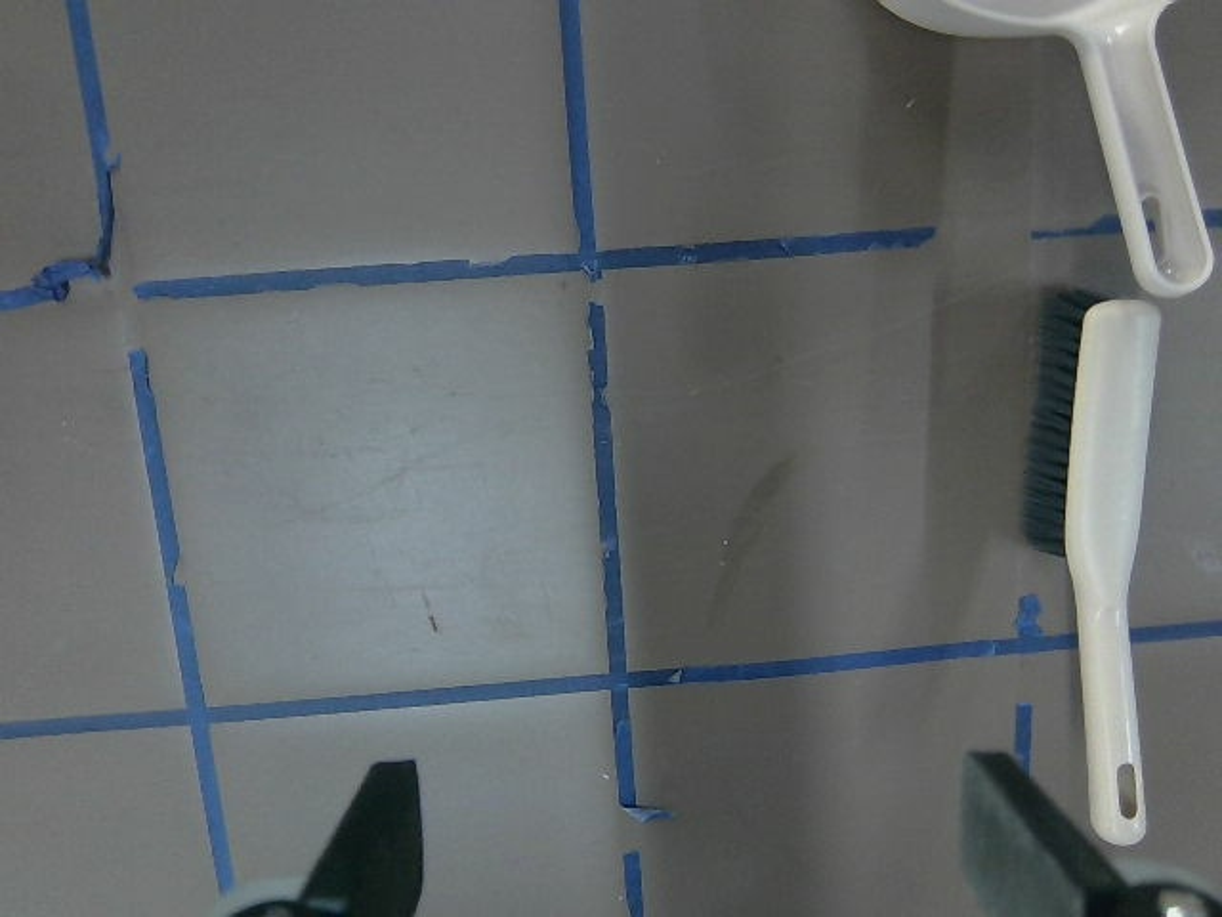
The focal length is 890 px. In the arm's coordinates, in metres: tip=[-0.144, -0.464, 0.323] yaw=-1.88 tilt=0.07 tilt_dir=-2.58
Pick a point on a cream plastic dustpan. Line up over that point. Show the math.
Cream plastic dustpan: at (1110, 33)
Spot straight below the gripper: (611, 472)
Error right in the image ≈ 0.224 m
Error up in the image ≈ 0.205 m
Image right, in the arm's axes = (cos(yaw), sin(yaw)) = (cos(-1.88), sin(-1.88)) = (-0.304, -0.953)
Image up, in the arm's axes = (-sin(yaw), cos(yaw)) = (0.953, -0.304)
Move = error right × image right + error up × image up = 0.224 × (-0.304, -0.953) + 0.205 × (0.953, -0.304) = (0.127, -0.276) m
Target = tip + move = (-0.144, -0.464) + (0.127, -0.276) = (-0.017, -0.740) m
Length of the move = √(0.127² + (-0.276)²) = 0.304 m
Already lined up (within 0.02 m)? 0.304 ≥ 0.02, so no
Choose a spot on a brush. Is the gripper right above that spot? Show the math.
Brush: at (1096, 344)
Spot straight below the gripper: (611, 472)
Error right in the image ≈ 0.236 m
Error up in the image ≈ 0.066 m
Image right, in the arm's axes = (cos(yaw), sin(yaw)) = (cos(-1.88), sin(-1.88)) = (-0.304, -0.953)
Image up, in the arm's axes = (-sin(yaw), cos(yaw)) = (0.953, -0.304)
Move = error right × image right + error up × image up = 0.236 × (-0.304, -0.953) + 0.066 × (0.953, -0.304) = (-0.009, -0.245) m
Target = tip + move = (-0.144, -0.464) + (-0.009, -0.245) = (-0.153, -0.709) m
Length of the move = √((-0.009)² + (-0.245)²) = 0.245 m
Lined up (within 0.02 m)? 0.245 ≥ 0.02, so no
